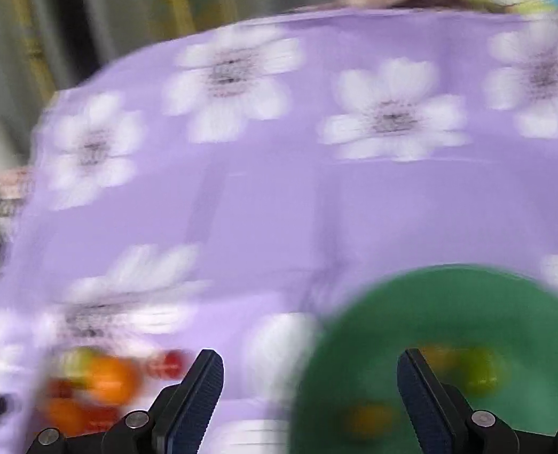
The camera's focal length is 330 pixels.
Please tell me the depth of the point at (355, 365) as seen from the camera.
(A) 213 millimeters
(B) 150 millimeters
(A) 213 millimeters
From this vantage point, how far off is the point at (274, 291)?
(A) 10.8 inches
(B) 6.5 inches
(A) 10.8 inches
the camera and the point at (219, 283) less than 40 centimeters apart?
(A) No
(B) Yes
(B) Yes
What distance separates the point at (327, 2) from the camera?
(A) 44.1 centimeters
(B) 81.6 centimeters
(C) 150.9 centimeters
(B) 81.6 centimeters
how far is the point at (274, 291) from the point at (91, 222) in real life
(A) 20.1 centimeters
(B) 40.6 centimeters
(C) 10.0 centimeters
(B) 40.6 centimeters
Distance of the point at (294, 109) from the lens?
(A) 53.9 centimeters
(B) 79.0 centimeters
(A) 53.9 centimeters
